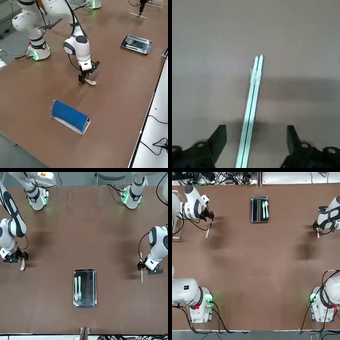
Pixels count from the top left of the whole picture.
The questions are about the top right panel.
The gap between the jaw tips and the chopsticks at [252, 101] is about 1.8 in.
